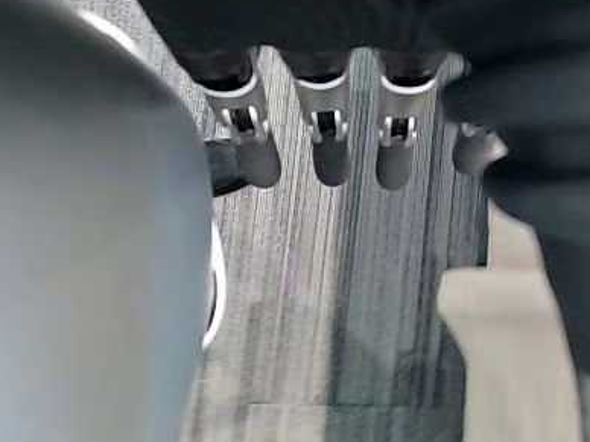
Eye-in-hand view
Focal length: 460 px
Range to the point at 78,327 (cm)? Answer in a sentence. In camera coordinates, the point at 78,327 has a depth of 11.8 centimeters.
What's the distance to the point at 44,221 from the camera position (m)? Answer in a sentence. From the lens, the point at 44,221 is about 0.116 meters away.
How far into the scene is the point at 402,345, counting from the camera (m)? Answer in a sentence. The distance between the lens and the point at 402,345 is 0.568 meters.
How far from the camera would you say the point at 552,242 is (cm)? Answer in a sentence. The depth of the point at 552,242 is 5.9 centimeters.
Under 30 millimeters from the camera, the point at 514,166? No
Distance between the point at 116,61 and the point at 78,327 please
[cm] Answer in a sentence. The estimated distance from the point at 78,327 to the point at 116,61 is 6.9 centimeters.
